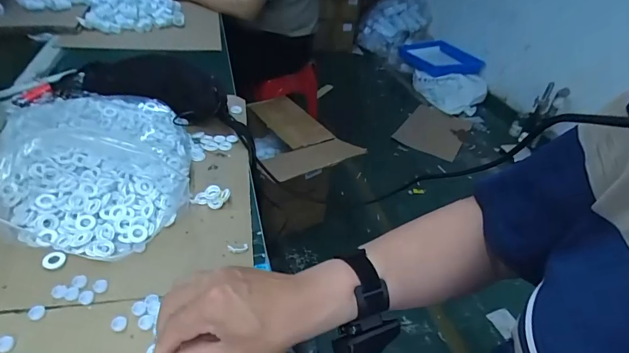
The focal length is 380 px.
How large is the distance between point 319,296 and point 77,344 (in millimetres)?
248

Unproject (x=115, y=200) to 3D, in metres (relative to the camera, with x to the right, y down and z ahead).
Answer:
(-0.265, 0.032, 0.505)

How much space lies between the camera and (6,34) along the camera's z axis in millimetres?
948

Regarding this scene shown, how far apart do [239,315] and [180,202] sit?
0.911ft

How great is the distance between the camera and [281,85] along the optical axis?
173.6 cm

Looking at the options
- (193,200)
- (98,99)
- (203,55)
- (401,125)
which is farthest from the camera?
(401,125)

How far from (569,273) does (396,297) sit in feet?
0.566

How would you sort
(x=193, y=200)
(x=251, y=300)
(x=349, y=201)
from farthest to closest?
1. (x=349, y=201)
2. (x=193, y=200)
3. (x=251, y=300)

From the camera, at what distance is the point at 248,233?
514 millimetres

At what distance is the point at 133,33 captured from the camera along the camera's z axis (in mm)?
1056

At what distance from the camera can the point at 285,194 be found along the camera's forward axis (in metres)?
1.517

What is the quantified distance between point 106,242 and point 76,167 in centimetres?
17.4

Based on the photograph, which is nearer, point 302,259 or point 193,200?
point 193,200

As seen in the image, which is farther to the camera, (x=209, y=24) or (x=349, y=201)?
(x=349, y=201)

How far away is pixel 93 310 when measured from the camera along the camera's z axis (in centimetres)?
40.4

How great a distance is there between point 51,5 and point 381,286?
122.3 centimetres

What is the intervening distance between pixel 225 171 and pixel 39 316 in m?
0.305

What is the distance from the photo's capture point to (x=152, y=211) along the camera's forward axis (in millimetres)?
499

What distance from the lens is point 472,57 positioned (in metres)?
2.494

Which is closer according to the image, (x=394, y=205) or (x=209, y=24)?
(x=209, y=24)

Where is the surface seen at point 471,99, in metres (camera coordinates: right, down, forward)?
(0.984, -0.480, 2.388)

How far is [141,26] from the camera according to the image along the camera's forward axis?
1.076m

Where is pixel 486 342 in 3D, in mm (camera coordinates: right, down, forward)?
(536, 517, 1190)
